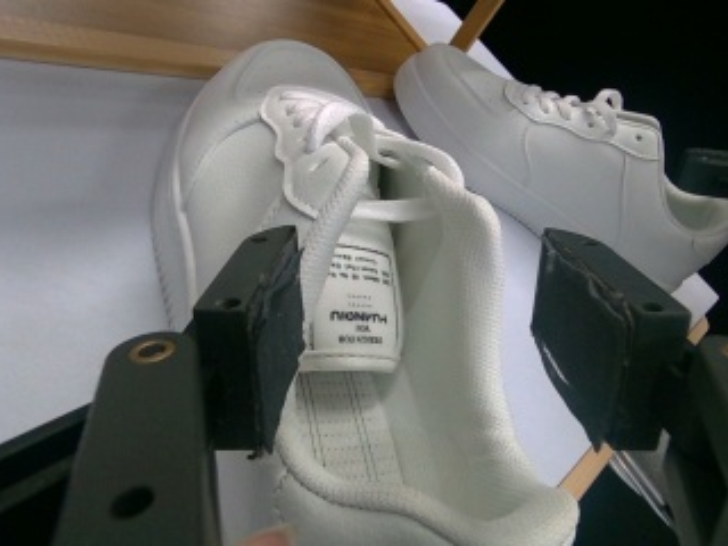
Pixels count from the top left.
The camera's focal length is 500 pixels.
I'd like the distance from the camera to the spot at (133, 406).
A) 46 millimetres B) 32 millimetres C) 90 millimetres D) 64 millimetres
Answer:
D)
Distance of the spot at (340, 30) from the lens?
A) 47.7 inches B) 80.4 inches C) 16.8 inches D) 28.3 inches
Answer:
C)
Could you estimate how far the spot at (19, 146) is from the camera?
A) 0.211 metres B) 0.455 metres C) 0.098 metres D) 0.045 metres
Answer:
A)
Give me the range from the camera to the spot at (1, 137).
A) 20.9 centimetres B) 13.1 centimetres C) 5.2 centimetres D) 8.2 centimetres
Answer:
A)
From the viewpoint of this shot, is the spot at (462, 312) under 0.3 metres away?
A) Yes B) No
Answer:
A)
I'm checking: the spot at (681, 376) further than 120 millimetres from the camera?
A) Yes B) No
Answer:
B)
